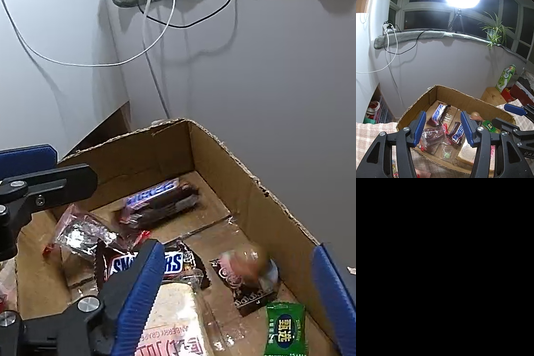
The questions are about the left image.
[request] Measure the green candy at (285, 334) to the small egg snack pack at (247, 261), straight line. I need it in cm.
[reply] Around 5.8 cm
[request] At what distance from the camera does the green candy at (285, 334) appear? I need it in cm.
[reply] Around 15.5 cm
[request] depth check: the small egg snack pack at (247, 261) vs the surface at (167, 191), which is farther
[reply] The surface at (167, 191)
